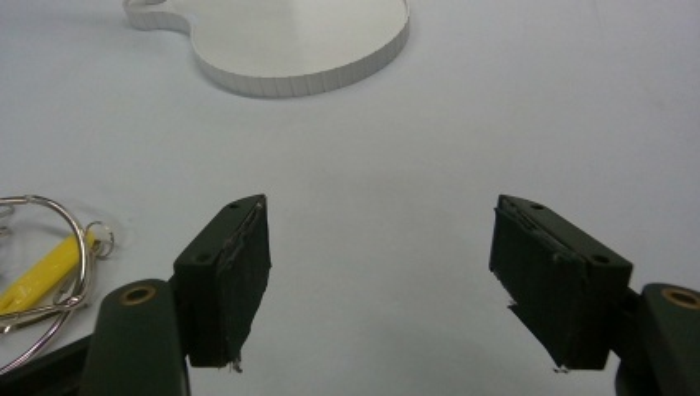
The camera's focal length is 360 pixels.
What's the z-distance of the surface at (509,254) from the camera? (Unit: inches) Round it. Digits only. 3
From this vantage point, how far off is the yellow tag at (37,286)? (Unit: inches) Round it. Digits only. 6
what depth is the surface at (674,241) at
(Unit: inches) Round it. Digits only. 6
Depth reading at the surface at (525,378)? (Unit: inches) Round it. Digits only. 5
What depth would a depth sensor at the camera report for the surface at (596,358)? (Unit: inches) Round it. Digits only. 3
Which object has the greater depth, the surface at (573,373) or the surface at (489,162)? surface at (489,162)
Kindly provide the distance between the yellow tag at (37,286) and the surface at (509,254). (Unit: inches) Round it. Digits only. 8
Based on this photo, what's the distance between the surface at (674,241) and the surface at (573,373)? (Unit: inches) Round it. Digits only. 3
